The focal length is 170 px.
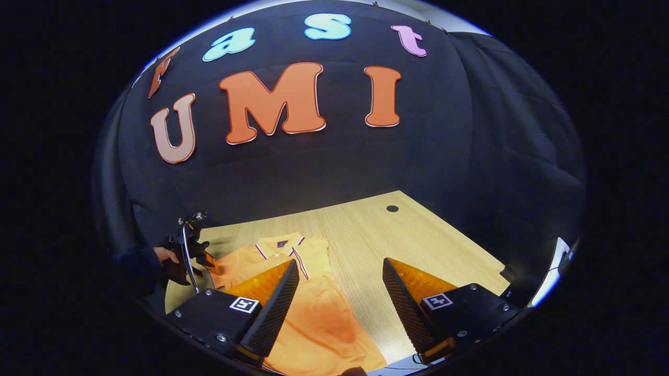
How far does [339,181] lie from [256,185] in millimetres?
331

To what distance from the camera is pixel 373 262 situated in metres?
0.416

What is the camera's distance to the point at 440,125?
640 millimetres

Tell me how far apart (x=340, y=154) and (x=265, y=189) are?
0.328 meters

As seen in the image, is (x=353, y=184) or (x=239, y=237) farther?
(x=353, y=184)

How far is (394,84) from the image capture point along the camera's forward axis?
1.621 ft

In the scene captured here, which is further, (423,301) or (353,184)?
(353,184)

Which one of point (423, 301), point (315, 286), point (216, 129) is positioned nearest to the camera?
point (423, 301)

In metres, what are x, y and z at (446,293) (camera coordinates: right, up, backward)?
(0.064, -0.065, -0.063)

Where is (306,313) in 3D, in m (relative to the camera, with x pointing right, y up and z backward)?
(-0.064, -0.300, -0.275)

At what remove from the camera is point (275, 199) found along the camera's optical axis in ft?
2.132

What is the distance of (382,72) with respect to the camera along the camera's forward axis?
17.89 inches

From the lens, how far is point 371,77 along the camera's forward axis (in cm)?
46.1

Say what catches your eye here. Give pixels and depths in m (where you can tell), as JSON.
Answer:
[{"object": "orange polo shirt", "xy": [313, 324]}, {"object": "wooden desk", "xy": [417, 245], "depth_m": 0.448}]

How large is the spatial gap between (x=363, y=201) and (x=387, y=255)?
1.173ft

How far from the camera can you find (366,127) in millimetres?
583

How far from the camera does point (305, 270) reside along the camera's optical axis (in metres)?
0.396

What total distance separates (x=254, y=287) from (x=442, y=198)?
0.910m
